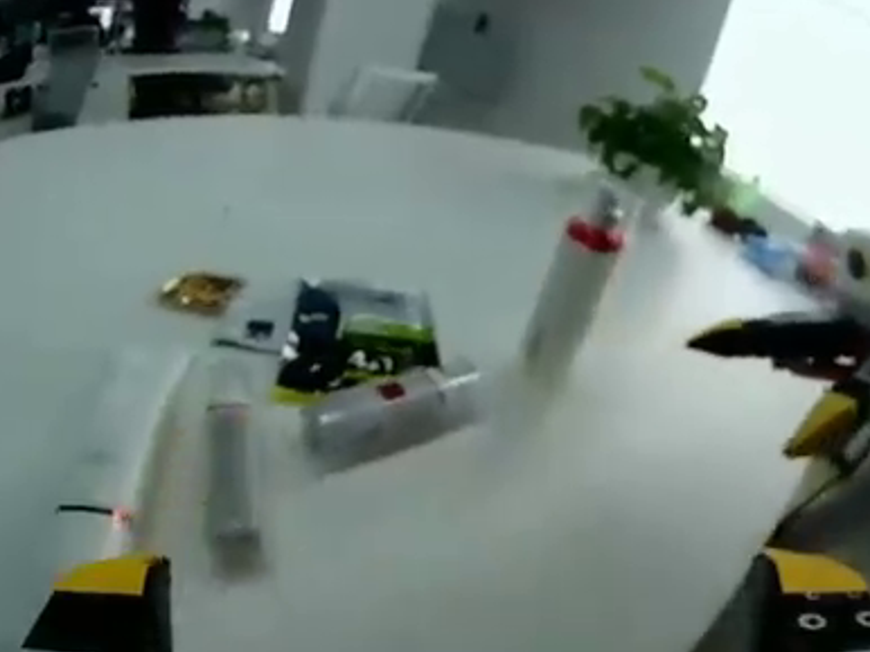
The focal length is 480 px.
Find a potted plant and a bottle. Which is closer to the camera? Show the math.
Potted plant: pixel (659, 145), depth ≈ 89.8 cm
Bottle: pixel (593, 240), depth ≈ 32.2 cm
Comparison: 32.2 < 89.8
Closer to the camera: bottle
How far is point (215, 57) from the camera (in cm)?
234.2
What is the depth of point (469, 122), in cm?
333.3
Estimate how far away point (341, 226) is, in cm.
54.0
